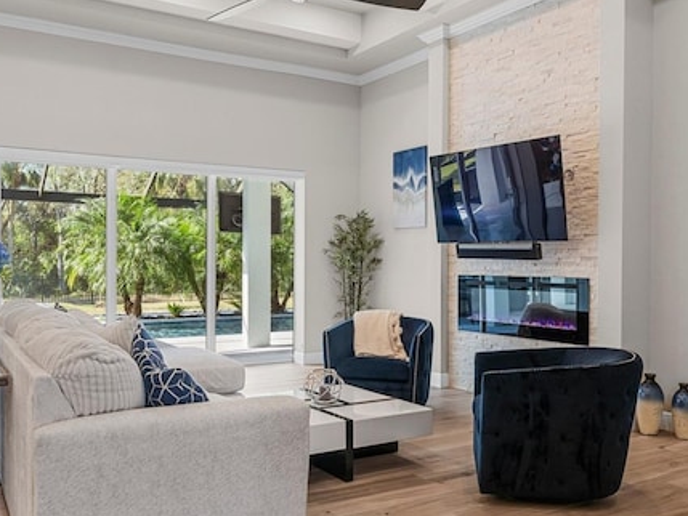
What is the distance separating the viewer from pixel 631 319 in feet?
16.4

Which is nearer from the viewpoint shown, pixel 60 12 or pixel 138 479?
pixel 138 479

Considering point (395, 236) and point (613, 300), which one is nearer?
point (613, 300)

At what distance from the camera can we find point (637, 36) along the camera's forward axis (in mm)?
5030

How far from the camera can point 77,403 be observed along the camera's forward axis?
2331mm

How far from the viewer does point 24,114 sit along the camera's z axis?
20.3 feet

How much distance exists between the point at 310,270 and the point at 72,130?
9.84 feet

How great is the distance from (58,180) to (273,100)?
2520mm

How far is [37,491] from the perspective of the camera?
2.13 m

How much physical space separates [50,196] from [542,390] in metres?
5.17

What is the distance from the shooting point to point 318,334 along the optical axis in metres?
7.94

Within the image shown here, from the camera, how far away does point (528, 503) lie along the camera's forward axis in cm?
344

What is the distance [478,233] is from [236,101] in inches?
124

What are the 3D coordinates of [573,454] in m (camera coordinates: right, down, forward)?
(1.13, 0.97, 3.34)

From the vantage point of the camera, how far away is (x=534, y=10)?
5834 mm

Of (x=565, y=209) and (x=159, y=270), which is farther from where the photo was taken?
(x=159, y=270)

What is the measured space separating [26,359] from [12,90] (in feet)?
14.4

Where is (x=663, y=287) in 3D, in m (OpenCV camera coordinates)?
(2.33, 0.22, 5.02)

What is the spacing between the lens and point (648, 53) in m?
5.09

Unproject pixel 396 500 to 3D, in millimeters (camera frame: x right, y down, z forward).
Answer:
(271, 1251, 3446)

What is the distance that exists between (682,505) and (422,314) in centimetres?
377

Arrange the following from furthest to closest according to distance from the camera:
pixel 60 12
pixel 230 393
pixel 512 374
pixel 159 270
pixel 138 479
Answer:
1. pixel 159 270
2. pixel 60 12
3. pixel 230 393
4. pixel 512 374
5. pixel 138 479

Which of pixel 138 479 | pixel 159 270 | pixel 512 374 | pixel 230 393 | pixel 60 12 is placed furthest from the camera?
pixel 159 270
